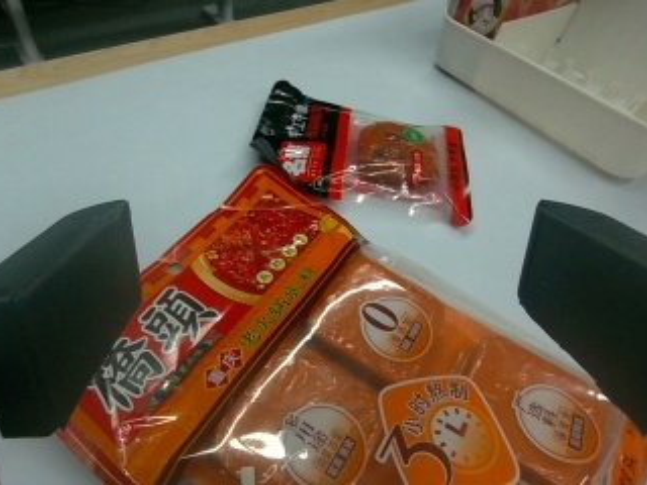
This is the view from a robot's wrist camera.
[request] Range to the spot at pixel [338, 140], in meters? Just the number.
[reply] 0.319
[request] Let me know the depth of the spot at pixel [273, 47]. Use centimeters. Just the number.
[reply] 42.3
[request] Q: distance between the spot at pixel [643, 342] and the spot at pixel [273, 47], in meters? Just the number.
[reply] 0.420
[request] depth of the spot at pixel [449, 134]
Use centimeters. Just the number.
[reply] 34.8
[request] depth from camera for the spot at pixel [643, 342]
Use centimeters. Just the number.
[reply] 7.0
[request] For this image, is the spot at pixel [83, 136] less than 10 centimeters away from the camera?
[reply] No
